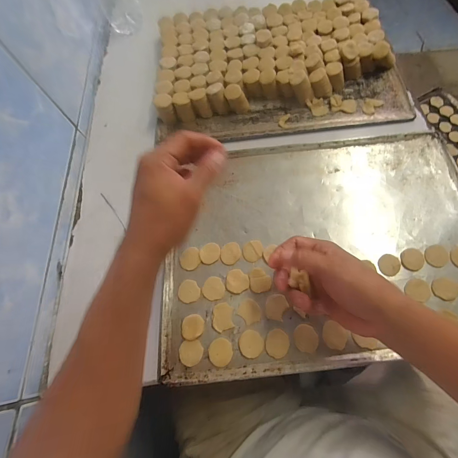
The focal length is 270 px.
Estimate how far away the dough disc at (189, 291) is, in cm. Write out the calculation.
Edges: (188, 279), (188, 303)
Physical size ≈ 3.3 cm
Size in the image = 303 - 279 = 24 px
Distance from the camera = focal length * physical size / size in the image = 270 * 3.3 / 24 = 37.1 cm
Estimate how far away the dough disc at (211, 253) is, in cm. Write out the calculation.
Edges: (209, 242), (209, 264)
Physical size ≈ 3.2 cm
Size in the image = 264 - 242 = 22 px
Distance from the camera = focal length * physical size / size in the image = 270 * 3.2 / 22 = 39.3 cm
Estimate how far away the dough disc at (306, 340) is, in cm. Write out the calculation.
Edges: (306, 324), (306, 353)
Physical size ≈ 3.6 cm
Size in the image = 353 - 324 = 29 px
Distance from the camera = focal length * physical size / size in the image = 270 * 3.6 / 29 = 33.5 cm
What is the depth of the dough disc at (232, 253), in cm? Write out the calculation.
Edges: (231, 242), (231, 265)
Physical size ≈ 3.3 cm
Size in the image = 265 - 242 = 23 px
Distance from the camera = focal length * physical size / size in the image = 270 * 3.3 / 23 = 38.7 cm
